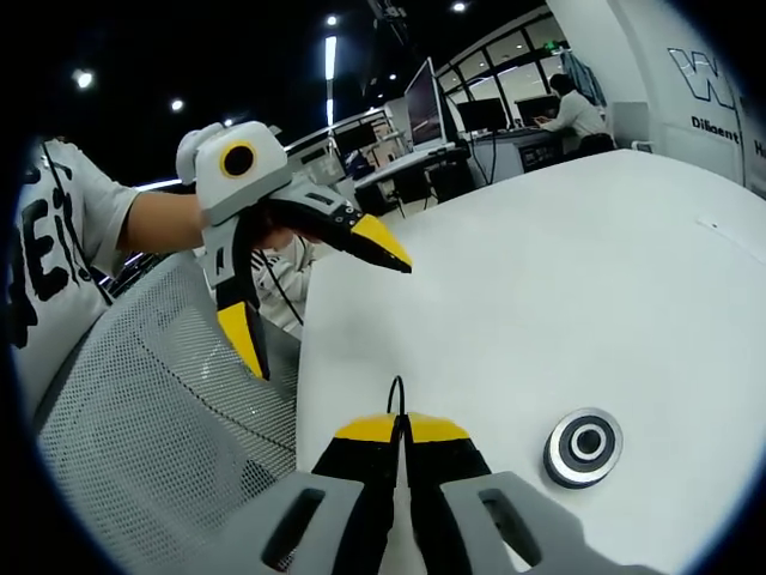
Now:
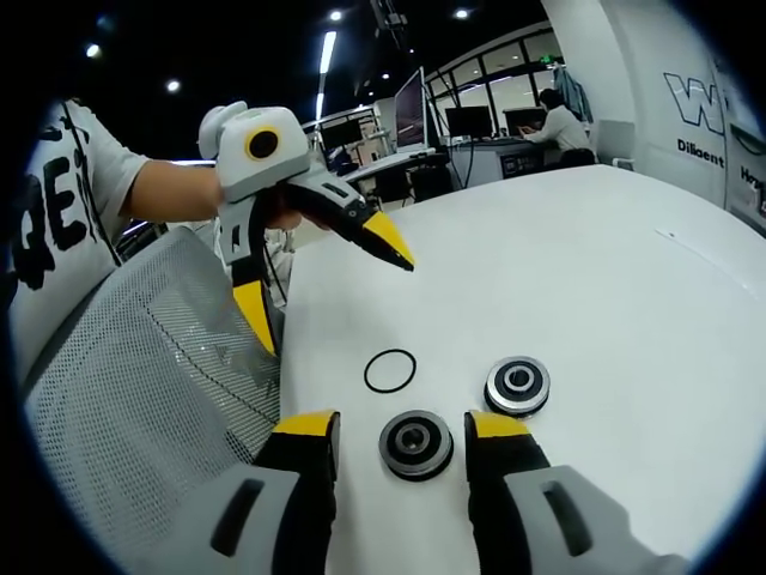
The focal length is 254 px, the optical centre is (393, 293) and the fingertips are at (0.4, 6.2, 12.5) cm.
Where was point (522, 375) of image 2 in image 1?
[592, 437]
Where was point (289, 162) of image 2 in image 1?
[268, 176]
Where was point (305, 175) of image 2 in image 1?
[288, 188]
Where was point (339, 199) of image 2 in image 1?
[324, 207]
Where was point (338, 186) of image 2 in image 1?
[322, 194]
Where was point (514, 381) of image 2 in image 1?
[582, 446]
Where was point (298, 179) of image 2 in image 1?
[281, 192]
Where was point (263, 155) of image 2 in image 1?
[240, 172]
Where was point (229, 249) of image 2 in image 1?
[213, 273]
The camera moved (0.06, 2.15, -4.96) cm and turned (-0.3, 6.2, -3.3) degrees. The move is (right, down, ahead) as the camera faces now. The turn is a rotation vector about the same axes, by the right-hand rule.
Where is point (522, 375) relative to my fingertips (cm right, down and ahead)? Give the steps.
In image 1: (592, 437)
Lens distortion: too large to triangulate
Estimated depth ~ 13.7 cm
Right of the camera ~ 7.9 cm
Down from the camera ~ 5.0 cm
From the fingertips = (right, down, depth) - fingertips = (7.9, 5.0, 13.7) - (0.4, 6.2, 12.5) = (7.5, -1.2, 1.2) cm
Would closing now pinch that exact spot? no
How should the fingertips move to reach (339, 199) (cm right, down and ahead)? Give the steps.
In image 1: (324, 207)
Lens distortion: too large to triangulate
Estimated depth ~ 18.1 cm
Right of the camera ~ -4.2 cm
Down from the camera ~ -7.2 cm
From the fingertips = (right, down, depth) - fingertips = (-4.2, -7.2, 18.1) - (0.4, 6.2, 12.5) = (-4.6, -13.4, 5.6) cm
Would closing now pinch that exact spot? no
